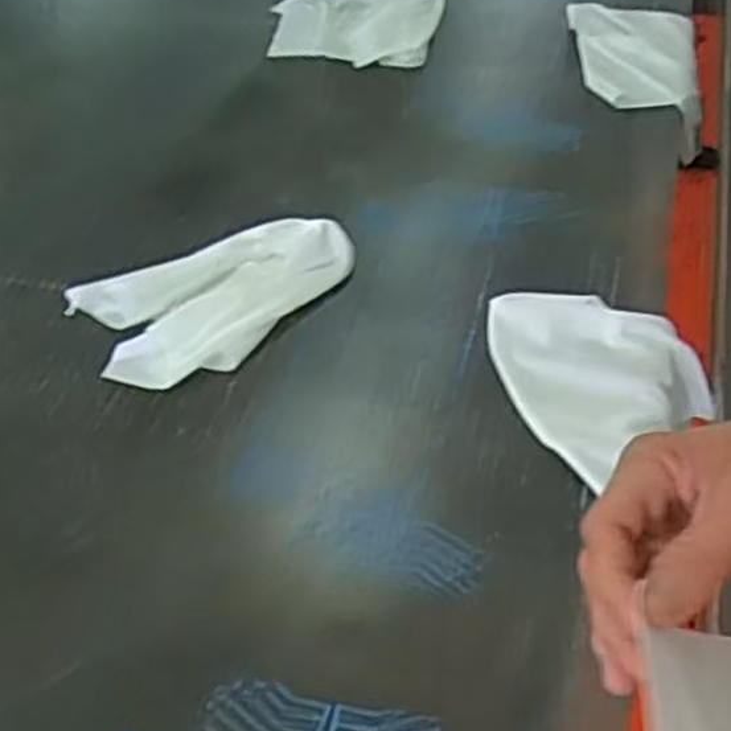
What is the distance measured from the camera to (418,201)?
858mm

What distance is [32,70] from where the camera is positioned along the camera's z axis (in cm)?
120.3

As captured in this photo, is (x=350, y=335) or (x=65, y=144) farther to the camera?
(x=65, y=144)

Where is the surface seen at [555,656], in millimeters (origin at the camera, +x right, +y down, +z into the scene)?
(105, 160, 534)

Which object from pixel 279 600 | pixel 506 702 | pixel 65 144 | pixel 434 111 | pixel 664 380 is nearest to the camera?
pixel 506 702

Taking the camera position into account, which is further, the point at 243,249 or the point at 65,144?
the point at 65,144

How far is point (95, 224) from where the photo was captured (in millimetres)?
887

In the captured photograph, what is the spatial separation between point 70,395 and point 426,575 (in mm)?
289

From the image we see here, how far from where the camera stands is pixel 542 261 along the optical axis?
2.686 ft

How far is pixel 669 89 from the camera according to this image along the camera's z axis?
3.276ft

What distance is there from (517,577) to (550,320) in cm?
21.3

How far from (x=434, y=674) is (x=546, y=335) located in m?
0.27

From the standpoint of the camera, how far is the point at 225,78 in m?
0.95

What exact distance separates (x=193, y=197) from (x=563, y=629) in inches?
21.02

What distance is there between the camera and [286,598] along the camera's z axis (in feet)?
1.92

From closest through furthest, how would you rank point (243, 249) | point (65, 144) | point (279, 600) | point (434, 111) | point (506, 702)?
point (506, 702) < point (279, 600) < point (243, 249) < point (65, 144) < point (434, 111)

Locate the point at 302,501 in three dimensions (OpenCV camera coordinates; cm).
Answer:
(-4.1, 8.8, 63.1)

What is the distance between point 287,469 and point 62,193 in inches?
15.25

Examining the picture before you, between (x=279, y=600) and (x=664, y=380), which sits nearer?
(x=279, y=600)

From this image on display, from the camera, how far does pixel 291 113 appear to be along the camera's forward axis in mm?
958

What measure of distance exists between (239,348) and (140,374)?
74mm

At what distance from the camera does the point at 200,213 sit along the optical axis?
0.90m

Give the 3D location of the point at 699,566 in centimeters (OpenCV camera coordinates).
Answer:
(12.8, 7.7, 36.9)
